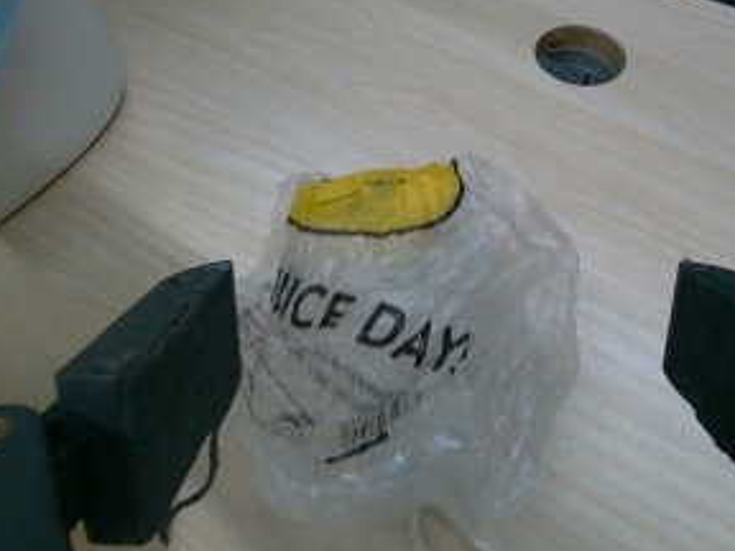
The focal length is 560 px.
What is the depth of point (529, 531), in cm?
18.9
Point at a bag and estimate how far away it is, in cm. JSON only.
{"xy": [409, 286], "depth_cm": 15.3}
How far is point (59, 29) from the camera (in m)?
0.240
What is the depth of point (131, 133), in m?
0.286
